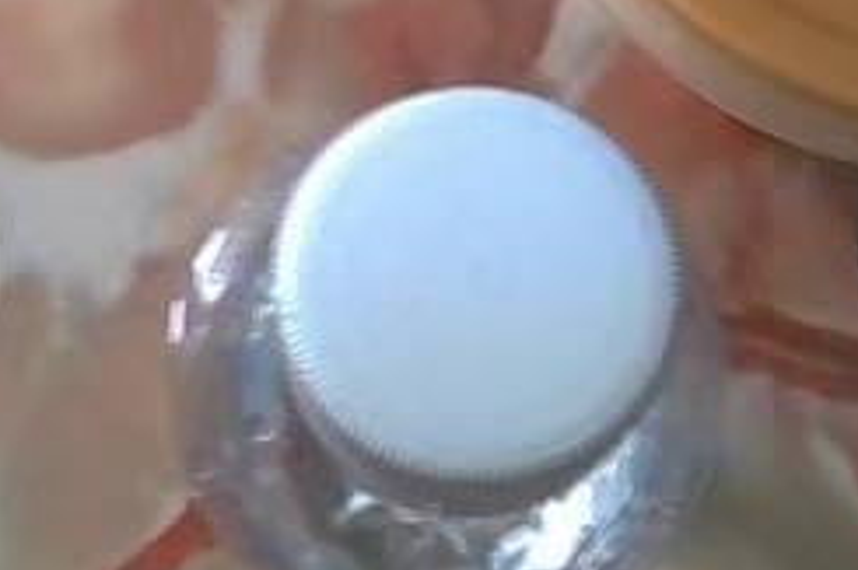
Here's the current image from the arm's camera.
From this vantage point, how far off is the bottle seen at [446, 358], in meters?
0.098 m
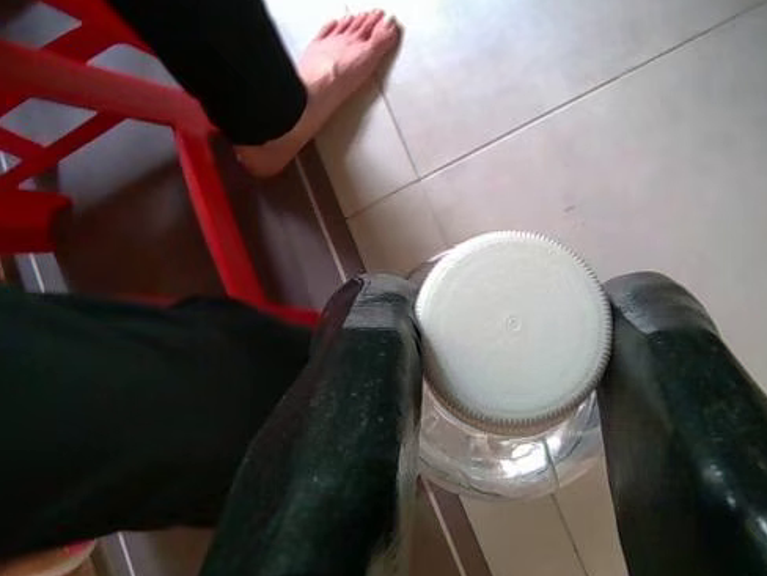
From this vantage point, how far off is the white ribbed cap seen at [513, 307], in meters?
0.088 m
